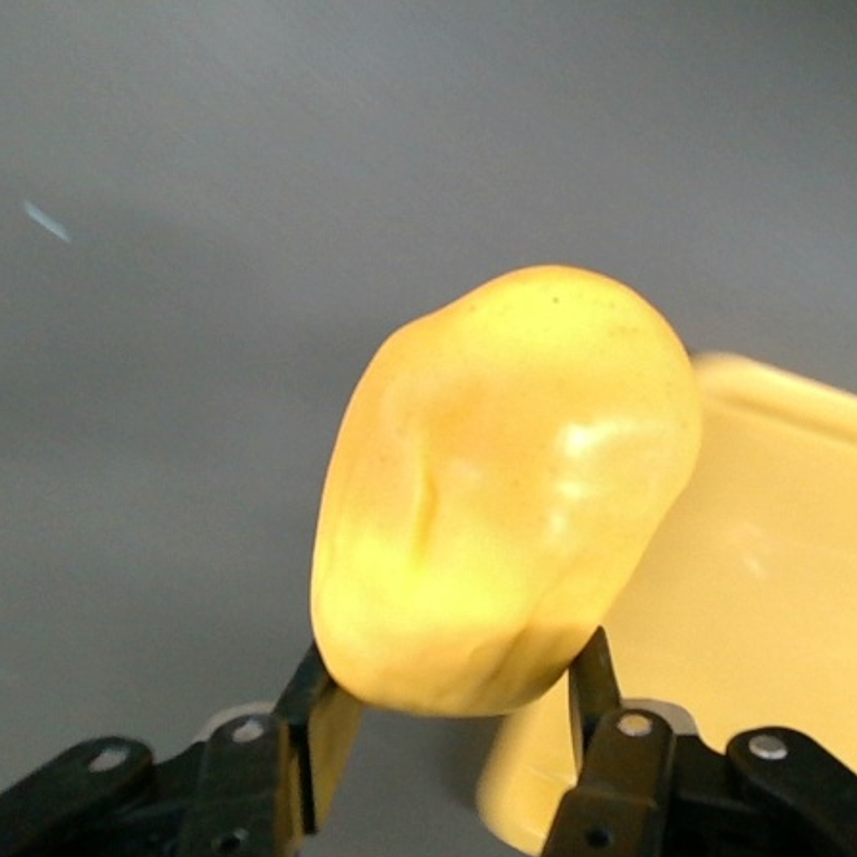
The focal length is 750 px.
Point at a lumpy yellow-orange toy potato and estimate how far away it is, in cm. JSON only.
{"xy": [517, 439], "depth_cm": 11.5}
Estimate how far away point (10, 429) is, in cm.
29.4
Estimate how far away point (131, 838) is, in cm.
10.3
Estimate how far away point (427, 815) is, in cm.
38.2
